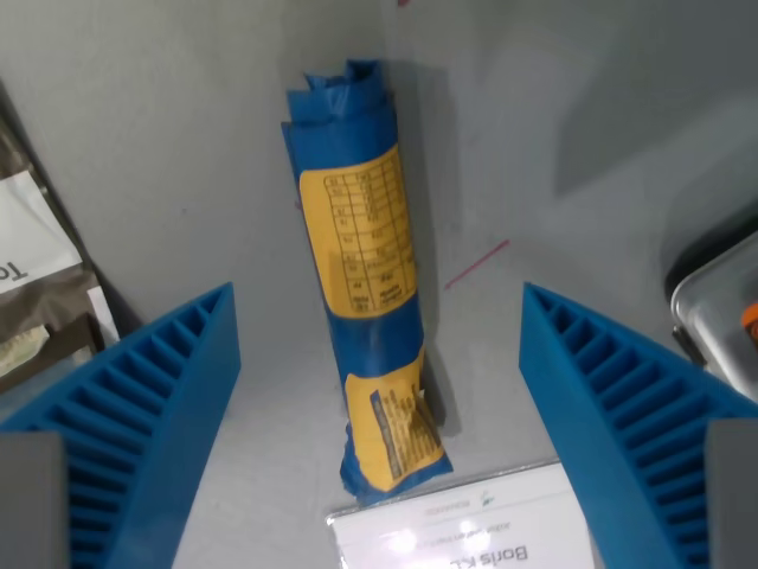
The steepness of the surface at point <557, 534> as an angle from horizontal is 2°.
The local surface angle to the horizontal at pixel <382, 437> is 8°.
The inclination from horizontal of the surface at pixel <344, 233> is 28°.
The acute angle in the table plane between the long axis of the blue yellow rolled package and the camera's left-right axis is 80°.
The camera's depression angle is 68°.
